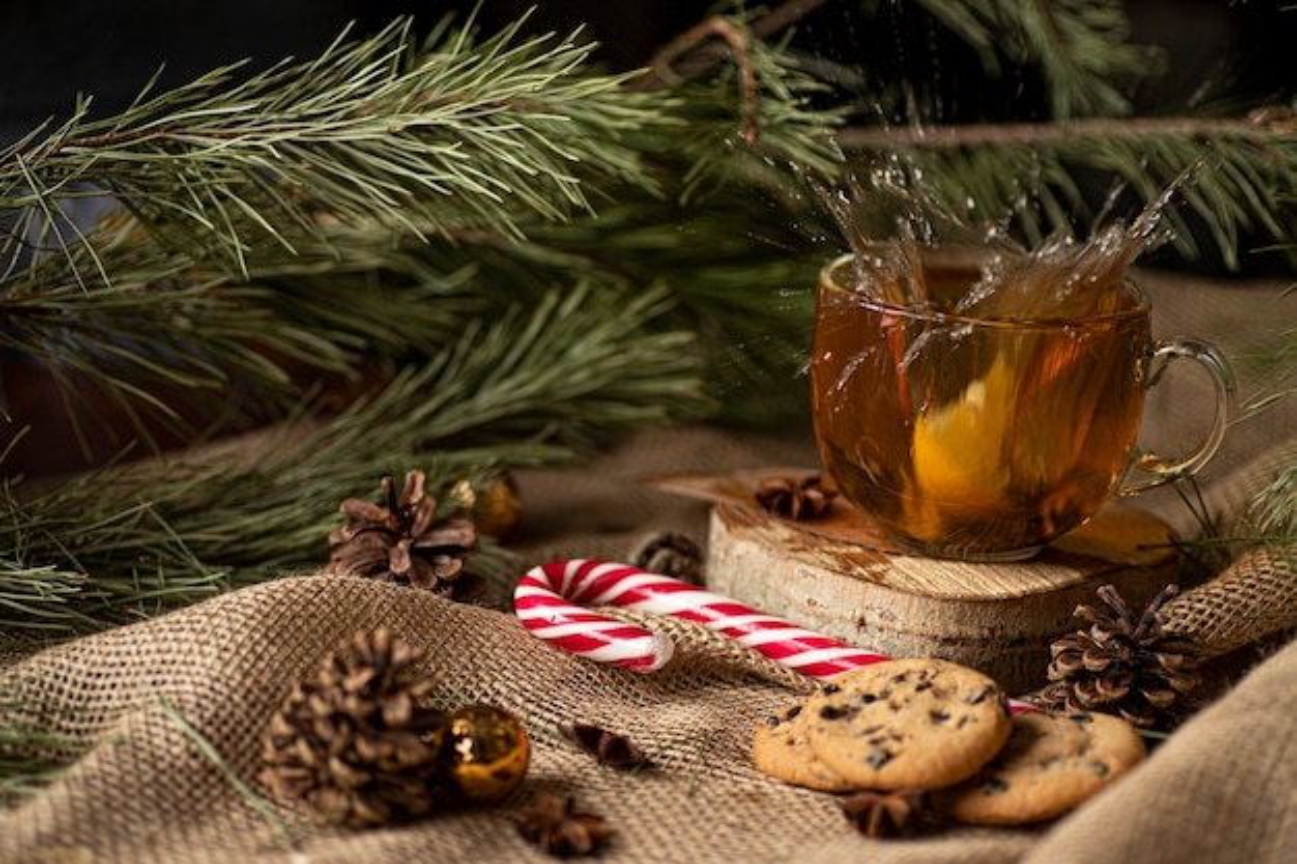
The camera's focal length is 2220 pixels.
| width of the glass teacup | 8.2 centimetres |
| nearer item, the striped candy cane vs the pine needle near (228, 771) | The pine needle |
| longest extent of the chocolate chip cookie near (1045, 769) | 5.1 centimetres |
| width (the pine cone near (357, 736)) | 4.1 centimetres |
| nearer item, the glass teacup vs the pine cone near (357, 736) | The pine cone |
